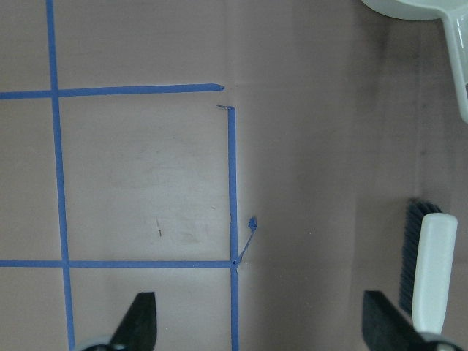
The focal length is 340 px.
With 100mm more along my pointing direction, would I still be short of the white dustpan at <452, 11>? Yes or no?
yes

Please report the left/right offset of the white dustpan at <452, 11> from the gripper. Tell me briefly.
To be in line with the white dustpan at <452, 11>, the fingertips should slide 215mm right.

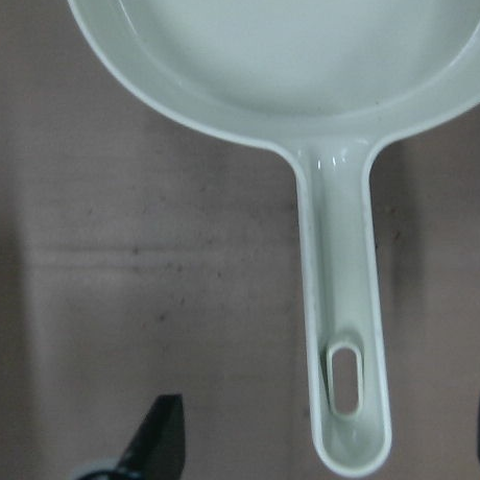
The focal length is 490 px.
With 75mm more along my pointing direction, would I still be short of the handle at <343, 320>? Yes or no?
no

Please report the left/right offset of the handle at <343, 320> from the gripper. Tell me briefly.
To be in line with the handle at <343, 320>, the fingertips should slide 9mm right.

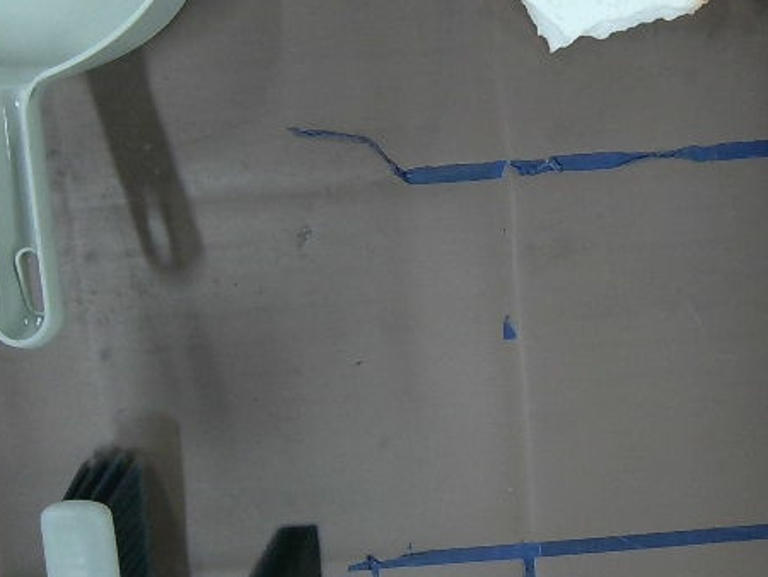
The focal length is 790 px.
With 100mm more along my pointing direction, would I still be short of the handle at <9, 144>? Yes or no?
yes

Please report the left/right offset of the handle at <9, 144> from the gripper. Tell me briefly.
To be in line with the handle at <9, 144>, the fingertips should slide 253mm left.

